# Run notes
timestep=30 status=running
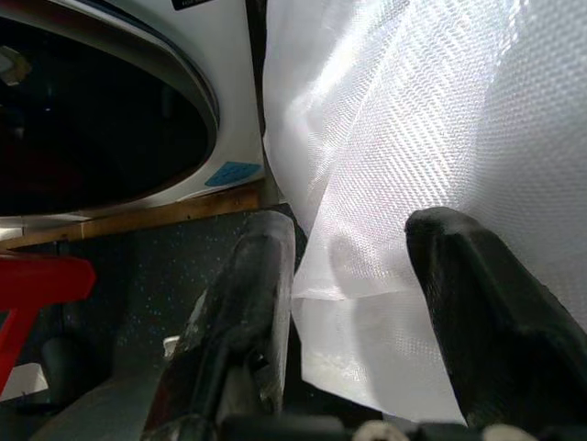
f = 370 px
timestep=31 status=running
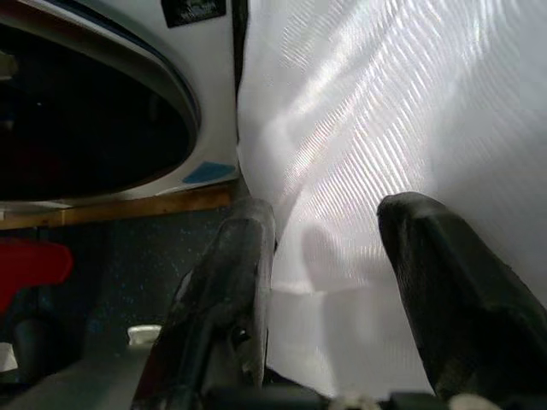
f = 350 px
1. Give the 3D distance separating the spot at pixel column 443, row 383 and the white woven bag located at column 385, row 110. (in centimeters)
7.6
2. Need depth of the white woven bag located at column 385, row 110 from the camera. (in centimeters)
10.9
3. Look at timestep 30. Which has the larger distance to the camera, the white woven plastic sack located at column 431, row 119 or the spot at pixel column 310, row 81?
spot at pixel column 310, row 81
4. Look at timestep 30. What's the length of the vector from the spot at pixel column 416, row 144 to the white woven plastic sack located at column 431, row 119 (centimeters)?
0.8
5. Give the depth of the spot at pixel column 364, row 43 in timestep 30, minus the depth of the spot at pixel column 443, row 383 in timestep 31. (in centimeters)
5.9
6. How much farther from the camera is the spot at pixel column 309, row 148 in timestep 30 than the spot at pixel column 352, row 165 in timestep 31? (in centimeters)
8.2
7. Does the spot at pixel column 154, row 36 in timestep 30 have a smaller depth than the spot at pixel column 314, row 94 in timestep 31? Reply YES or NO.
NO
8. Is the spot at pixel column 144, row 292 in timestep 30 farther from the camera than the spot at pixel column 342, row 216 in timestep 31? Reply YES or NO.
YES
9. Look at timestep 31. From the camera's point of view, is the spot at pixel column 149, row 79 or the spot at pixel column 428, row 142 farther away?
spot at pixel column 149, row 79
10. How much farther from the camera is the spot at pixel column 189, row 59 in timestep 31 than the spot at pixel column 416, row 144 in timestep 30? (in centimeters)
21.2
